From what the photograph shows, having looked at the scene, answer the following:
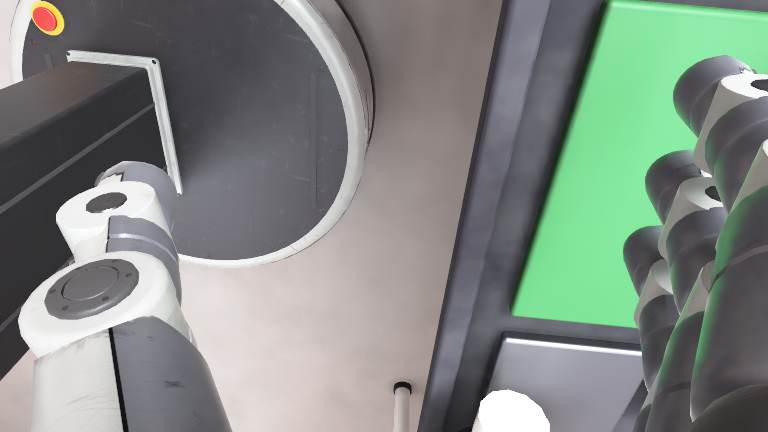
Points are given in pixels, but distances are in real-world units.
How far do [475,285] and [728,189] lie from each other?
0.573ft

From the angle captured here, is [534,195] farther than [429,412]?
No

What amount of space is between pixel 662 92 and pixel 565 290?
11.9 centimetres

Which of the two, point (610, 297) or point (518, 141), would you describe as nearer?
point (518, 141)

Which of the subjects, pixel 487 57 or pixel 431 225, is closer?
pixel 487 57

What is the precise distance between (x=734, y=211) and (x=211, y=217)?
2.877ft

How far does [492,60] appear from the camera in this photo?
0.670 feet

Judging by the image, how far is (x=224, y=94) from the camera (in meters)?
0.737

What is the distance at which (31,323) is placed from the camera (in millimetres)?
90

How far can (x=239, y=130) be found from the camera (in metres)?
0.769

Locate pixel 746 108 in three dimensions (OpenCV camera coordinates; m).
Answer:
(0.081, -0.024, 0.103)

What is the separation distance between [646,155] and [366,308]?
3.799 feet

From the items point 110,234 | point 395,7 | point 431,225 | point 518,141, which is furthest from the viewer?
point 431,225

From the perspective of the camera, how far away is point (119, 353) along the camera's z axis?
8.3cm

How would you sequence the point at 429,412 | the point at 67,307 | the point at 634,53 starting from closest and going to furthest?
1. the point at 67,307
2. the point at 634,53
3. the point at 429,412

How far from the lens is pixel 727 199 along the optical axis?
95 millimetres

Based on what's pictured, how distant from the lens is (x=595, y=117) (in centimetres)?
21.3

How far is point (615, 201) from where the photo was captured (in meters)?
0.236

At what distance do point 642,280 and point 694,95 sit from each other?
0.203 ft

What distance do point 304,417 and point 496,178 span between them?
5.312 ft

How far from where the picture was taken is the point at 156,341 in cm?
8.8

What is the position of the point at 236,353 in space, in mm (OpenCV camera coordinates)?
(-470, 438, 1467)

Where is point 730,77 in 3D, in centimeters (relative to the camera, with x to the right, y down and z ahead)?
(8.8, -3.5, 11.6)
